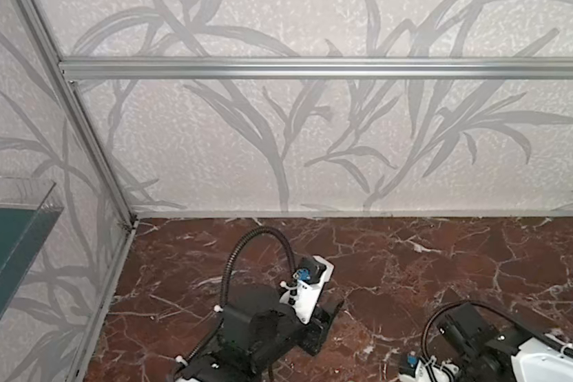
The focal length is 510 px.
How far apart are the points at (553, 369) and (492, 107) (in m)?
0.66
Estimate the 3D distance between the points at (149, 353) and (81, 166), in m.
0.43
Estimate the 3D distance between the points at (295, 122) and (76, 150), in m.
0.46
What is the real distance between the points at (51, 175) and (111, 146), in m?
0.17
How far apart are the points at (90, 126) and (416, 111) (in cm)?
67.9
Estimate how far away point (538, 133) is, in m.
1.11
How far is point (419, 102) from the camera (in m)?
1.05
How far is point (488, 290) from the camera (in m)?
1.10
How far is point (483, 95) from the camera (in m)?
1.04
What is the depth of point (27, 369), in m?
0.91
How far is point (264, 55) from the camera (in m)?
0.96
